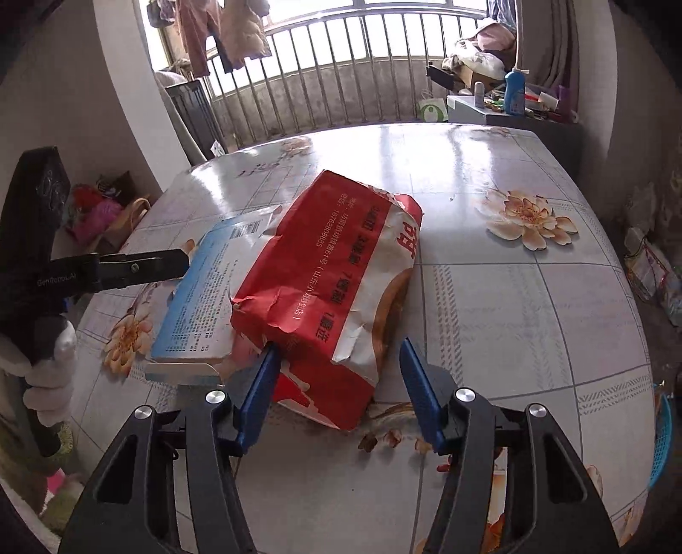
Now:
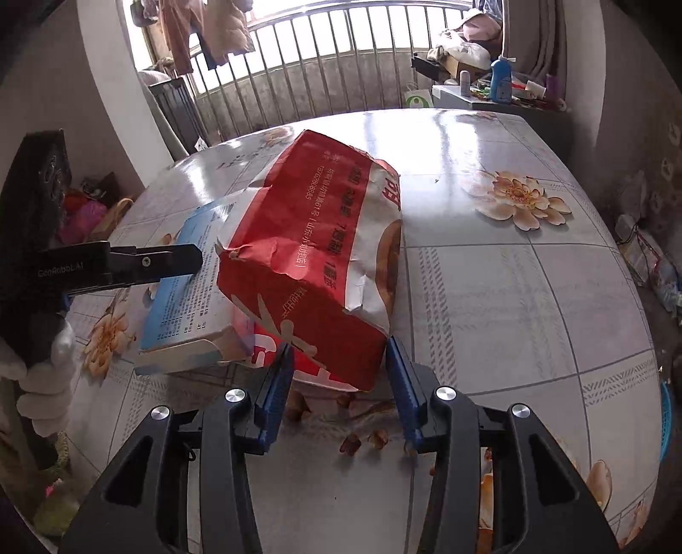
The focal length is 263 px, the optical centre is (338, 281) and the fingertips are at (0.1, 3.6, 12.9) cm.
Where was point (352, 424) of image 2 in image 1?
[371, 423]
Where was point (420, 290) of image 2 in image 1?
[433, 305]
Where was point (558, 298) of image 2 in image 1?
[560, 315]
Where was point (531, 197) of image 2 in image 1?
[540, 217]
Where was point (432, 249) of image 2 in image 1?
[445, 267]
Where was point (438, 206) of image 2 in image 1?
[452, 225]
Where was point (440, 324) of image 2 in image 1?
[451, 337]
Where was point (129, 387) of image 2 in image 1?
[154, 386]
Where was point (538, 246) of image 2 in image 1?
[544, 266]
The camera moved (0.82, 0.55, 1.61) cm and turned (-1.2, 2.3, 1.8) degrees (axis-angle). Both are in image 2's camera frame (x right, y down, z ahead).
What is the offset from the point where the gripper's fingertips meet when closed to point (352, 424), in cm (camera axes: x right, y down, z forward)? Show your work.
Match in image 1: (371, 423)
Lens distortion: too large to triangulate
Estimated depth ≈ 12.0 cm
Right of the camera ≈ 0.7 cm
Down from the camera ≈ 7.3 cm
Offset = (right, down, depth) - fingertips = (0.7, 7.3, 12.0) - (0.1, 3.6, 12.9) = (0.6, 3.7, -0.9) cm
Between the fingers? no
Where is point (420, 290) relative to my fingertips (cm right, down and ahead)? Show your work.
Match in image 1: (433, 305)
Lens distortion: small
Without the rotation = (433, 305) rotated by (1.2, -2.3, -1.8) degrees = (422, 296)
Shift in y = 296 - 290 = 6 px, too small to triangulate
Estimated depth ≈ 16.4 cm
Right of the camera ≈ 5.3 cm
Down from the camera ≈ 0.6 cm
Offset = (right, down, depth) - fingertips = (5.3, 0.6, 16.4) - (0.1, 3.6, 12.9) = (5.2, -3.0, 3.5) cm
Between the fingers? no
